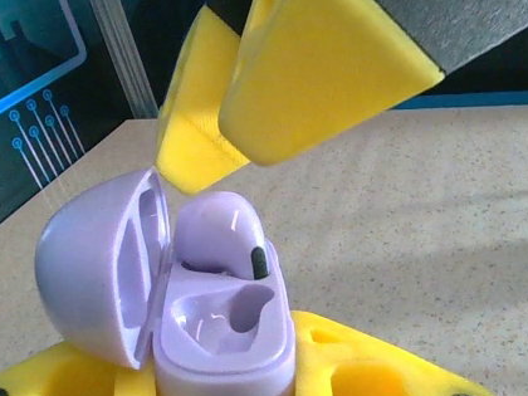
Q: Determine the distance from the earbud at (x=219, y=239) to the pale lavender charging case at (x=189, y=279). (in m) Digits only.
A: 0.009
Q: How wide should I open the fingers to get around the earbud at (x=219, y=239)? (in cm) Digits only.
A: 1.6
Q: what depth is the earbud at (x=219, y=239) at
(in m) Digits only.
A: 0.086
